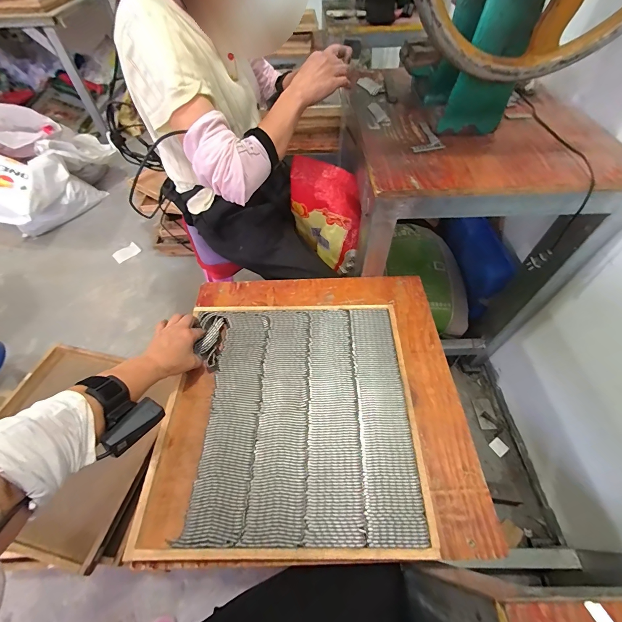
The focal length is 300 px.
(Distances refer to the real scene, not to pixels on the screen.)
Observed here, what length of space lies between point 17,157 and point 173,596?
83.39 inches

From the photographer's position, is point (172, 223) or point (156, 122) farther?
point (172, 223)

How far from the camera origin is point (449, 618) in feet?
0.940

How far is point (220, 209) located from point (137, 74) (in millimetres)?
282

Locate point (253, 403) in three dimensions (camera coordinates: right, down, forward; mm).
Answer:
(-95, 152, 492)

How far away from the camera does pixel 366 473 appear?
1.405 feet

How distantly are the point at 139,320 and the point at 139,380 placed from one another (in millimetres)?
957

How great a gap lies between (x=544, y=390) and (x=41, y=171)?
87.99 inches

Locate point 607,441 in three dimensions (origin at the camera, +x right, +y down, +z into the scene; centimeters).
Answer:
(65.9, 28.9, 66.6)

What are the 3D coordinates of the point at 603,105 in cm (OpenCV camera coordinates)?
(63.7, -44.7, 65.4)

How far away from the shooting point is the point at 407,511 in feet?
1.311

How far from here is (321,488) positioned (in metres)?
0.418

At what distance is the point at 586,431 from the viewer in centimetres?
72.2

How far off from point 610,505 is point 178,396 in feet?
3.019

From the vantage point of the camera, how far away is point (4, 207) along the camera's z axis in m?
1.353

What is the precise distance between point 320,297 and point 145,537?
0.485 m

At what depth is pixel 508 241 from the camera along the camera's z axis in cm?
93.5

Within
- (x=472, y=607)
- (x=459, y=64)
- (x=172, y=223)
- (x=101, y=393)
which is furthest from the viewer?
(x=172, y=223)

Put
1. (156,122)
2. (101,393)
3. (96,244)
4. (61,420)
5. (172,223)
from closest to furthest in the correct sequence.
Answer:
(61,420) → (101,393) → (156,122) → (172,223) → (96,244)

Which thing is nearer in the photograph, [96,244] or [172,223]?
[172,223]

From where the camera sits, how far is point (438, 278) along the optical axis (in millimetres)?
992

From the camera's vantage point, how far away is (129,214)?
1686 millimetres

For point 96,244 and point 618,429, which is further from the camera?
point 96,244
